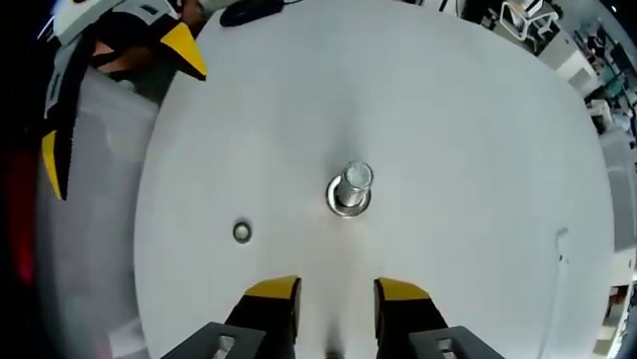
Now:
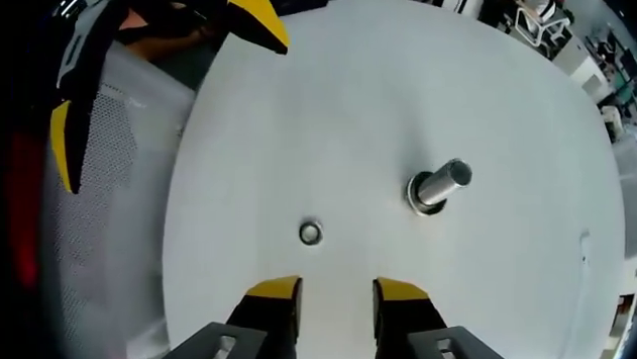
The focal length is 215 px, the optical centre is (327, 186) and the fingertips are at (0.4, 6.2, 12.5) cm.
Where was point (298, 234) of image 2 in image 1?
[232, 233]
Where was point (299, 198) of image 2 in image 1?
[234, 201]
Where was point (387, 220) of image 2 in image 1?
[309, 221]
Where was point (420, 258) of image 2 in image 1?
[342, 257]
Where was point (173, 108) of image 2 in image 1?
[139, 122]
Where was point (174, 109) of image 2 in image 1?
[140, 123]
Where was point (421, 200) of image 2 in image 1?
[340, 202]
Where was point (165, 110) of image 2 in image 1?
[132, 125]
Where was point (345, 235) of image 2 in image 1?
[272, 234]
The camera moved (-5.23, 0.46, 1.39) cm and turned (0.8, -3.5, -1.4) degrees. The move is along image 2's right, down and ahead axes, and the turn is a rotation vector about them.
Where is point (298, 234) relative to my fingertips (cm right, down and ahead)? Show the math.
Same point in image 1: (232, 233)
Lens distortion: too large to triangulate
Depth by eye ≈ 16.7 cm
Right of the camera ≈ -2.3 cm
Down from the camera ≈ 3.9 cm
From the fingertips = (right, down, depth) − fingertips = (-2.3, 3.9, 16.7) − (0.4, 6.2, 12.5) = (-2.7, -2.3, 4.2) cm
Between the fingers? no
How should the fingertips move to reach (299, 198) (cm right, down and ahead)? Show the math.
Same point in image 1: (234, 201)
Lens distortion: too large to triangulate
Depth by eye ≈ 17.5 cm
Right of the camera = (x − centre x) × depth ÷ focal length = (299 − 327) × 17.5 ÷ 215 = -2.3 cm
Down from the camera = (y − centre y) × depth ÷ focal length = (198 − 186) × 17.5 ÷ 215 = 1.0 cm
From the fingertips = (right, down, depth) − fingertips = (-2.3, 1.0, 17.5) − (0.4, 6.2, 12.5) = (-2.7, -5.2, 5.0) cm
Between the fingers? no
